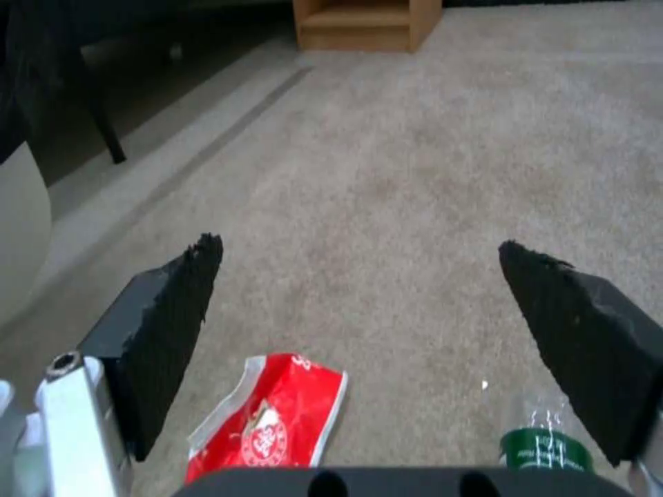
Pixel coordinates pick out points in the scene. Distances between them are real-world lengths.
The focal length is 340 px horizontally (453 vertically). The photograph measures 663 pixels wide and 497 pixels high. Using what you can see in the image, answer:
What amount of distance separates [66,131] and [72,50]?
0.425m

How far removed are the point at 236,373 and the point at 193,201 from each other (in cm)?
32.9

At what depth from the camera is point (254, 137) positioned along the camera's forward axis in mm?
753

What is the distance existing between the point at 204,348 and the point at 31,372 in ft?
0.728

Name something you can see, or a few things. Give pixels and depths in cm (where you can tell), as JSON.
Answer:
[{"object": "carpet", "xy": [428, 172], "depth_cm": 56.6}, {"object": "small clear bottle", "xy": [546, 442]}]

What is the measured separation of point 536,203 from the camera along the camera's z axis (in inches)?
18.91

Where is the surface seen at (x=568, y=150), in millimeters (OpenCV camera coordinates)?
(391, -122, 551)

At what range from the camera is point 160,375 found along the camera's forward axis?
83mm

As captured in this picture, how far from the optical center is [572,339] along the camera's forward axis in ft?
0.288

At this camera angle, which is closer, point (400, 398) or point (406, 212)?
point (400, 398)

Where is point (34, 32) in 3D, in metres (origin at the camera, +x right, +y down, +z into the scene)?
(-0.520, -0.285, 0.586)

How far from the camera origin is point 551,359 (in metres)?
0.096

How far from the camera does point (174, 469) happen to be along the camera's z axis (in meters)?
0.316

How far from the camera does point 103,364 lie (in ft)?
0.229

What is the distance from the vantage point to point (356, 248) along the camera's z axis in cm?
47.3

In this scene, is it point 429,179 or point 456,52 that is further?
point 456,52

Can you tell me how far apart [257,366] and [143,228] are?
401 millimetres

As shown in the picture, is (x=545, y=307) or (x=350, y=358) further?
(x=350, y=358)
